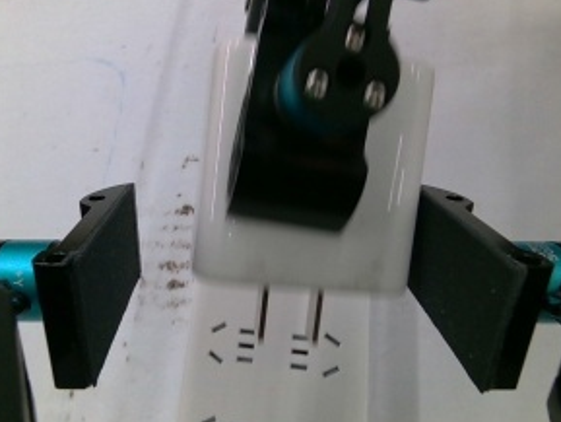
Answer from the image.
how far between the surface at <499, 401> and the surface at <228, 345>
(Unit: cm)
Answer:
12.8 cm.
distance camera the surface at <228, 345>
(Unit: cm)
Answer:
20.1 cm.
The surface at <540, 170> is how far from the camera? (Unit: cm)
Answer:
23.9 cm.
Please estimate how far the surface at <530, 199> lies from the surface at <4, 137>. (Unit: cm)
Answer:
34.8 cm.
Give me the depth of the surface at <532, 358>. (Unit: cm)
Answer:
21.1 cm.
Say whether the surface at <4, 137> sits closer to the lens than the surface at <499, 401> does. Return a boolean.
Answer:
False
